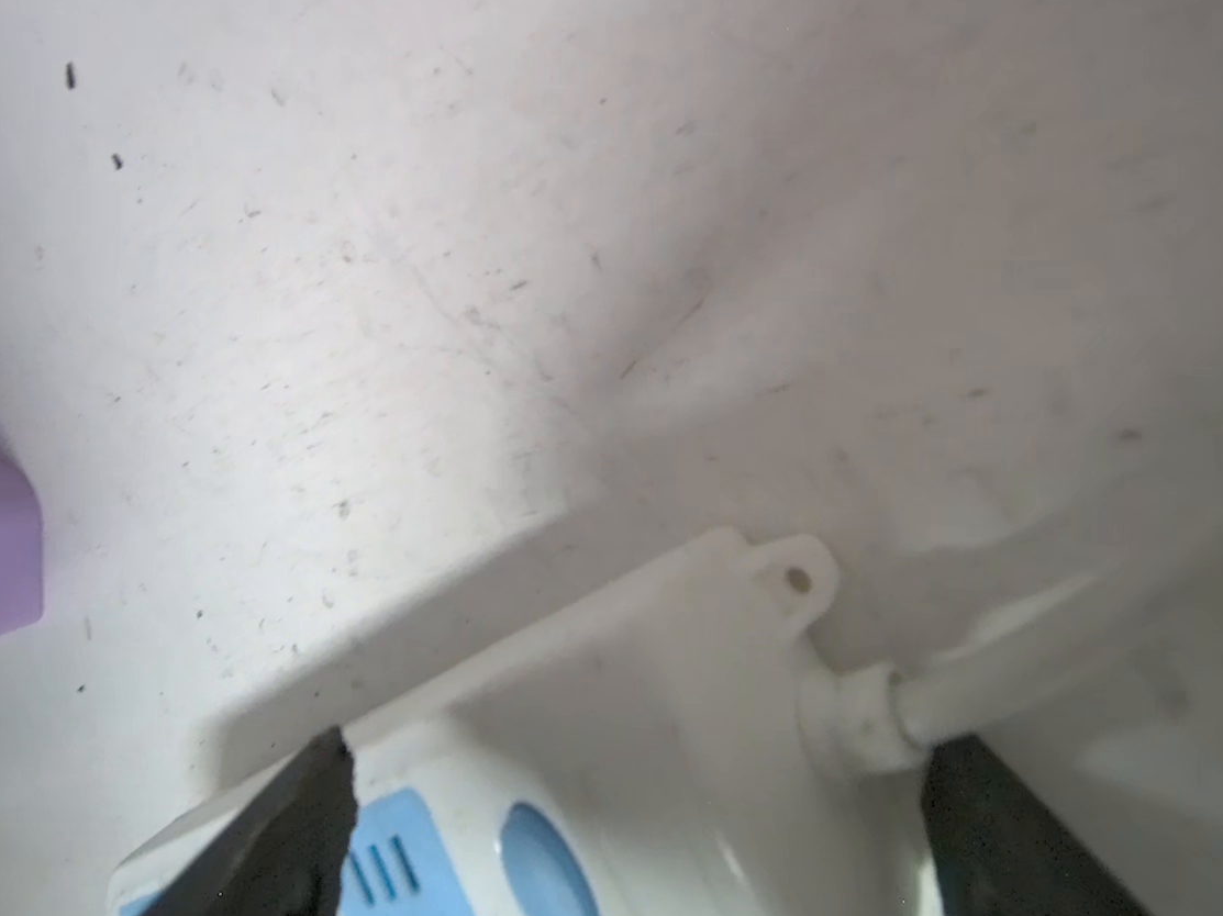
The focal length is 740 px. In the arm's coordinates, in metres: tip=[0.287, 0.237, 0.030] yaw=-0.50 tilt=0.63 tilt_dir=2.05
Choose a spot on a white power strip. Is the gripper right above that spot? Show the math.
White power strip: pixel (679, 702)
Where the gripper would land: (647, 771)
Error right in the picture ≈ 0.006 m
Error up in the picture ≈ 0.014 m
Picture right, in the arm's axes = (cos(yaw), sin(yaw)) = (cos(-0.50), sin(-0.50)) = (0.878, -0.479)
Picture up, in the arm's axes = (-sin(yaw), cos(yaw)) = (0.479, 0.878)
Move = error right × picture right + error up × picture up = 0.006 × (0.878, -0.479) + 0.014 × (0.479, 0.878) = (0.012, 0.009) m
Target = tip + move = (0.287, 0.237) + (0.012, 0.009) = (0.299, 0.246) m
Length of the move = √(0.012² + 0.009²) = 0.015 m
Lined up (within 0.02 m)? 0.015 < 0.02, so yes
